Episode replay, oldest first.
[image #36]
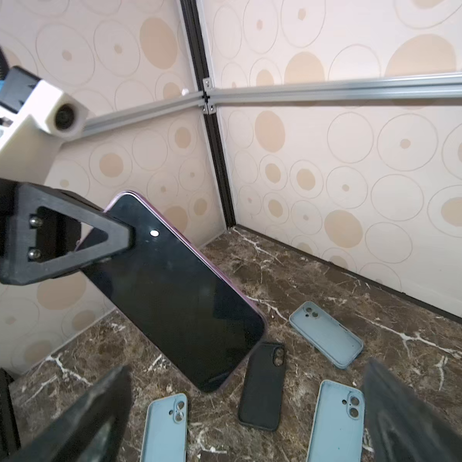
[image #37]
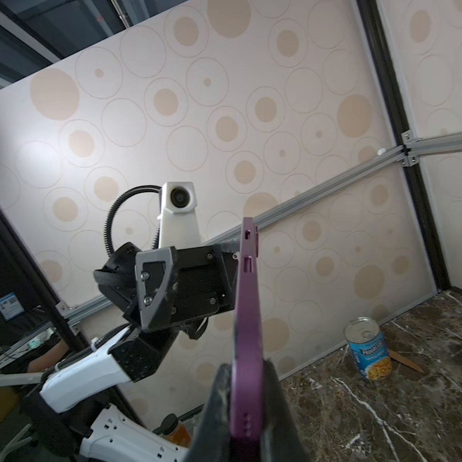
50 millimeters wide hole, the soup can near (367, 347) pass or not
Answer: No.
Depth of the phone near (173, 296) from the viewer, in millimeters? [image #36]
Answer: 190 millimeters.
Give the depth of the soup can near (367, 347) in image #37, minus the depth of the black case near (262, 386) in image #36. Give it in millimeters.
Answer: 110 millimeters.
